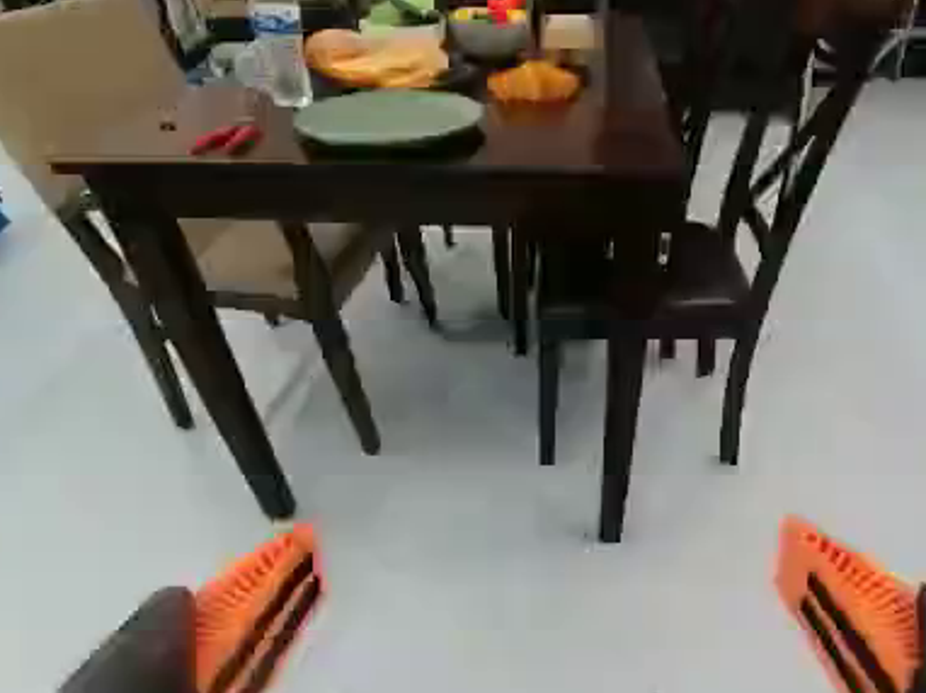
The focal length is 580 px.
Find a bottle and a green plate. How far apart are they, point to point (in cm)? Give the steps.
Bottle: pixel (275, 64), depth ≈ 81.5 cm
Green plate: pixel (372, 117), depth ≈ 76.9 cm
Offset in the image plane ≈ 18.3 cm
Depth offset = 81.5 - 76.9 = 4.6 cm
Total distance = sqrt(offset in the image plane^2 + depth offset^2) = sqrt(18.3^2 + 4.6^2) = 18.9 cm
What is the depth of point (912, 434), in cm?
131.3
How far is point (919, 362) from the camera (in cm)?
152.2
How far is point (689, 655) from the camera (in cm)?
93.4
